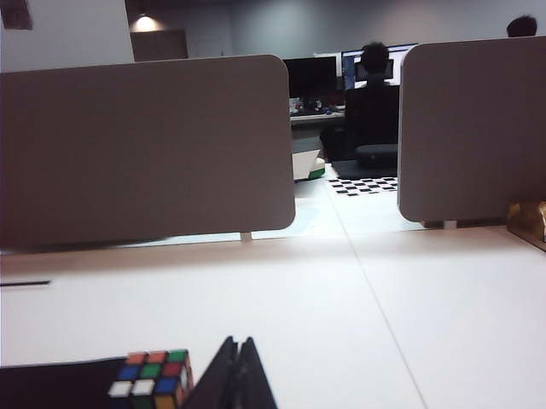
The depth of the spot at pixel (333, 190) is 111.3 cm.
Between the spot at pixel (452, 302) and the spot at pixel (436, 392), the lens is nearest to the spot at pixel (436, 392).
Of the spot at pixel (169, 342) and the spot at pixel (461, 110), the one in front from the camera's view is the spot at pixel (169, 342).
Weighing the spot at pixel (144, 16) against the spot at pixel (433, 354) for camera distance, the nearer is the spot at pixel (433, 354).
